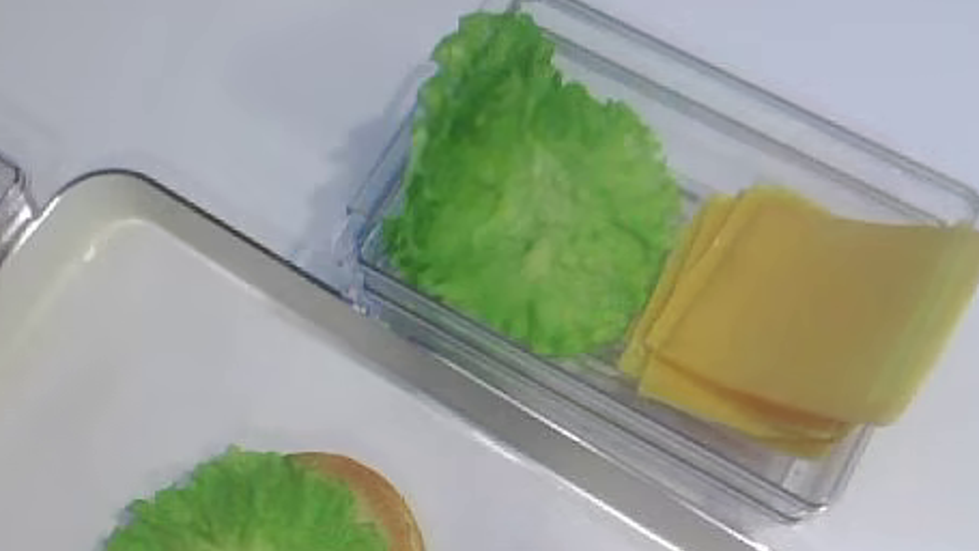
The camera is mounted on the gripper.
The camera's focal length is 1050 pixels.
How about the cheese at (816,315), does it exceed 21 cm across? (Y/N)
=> N
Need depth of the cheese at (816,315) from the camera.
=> Looks like 380 mm.
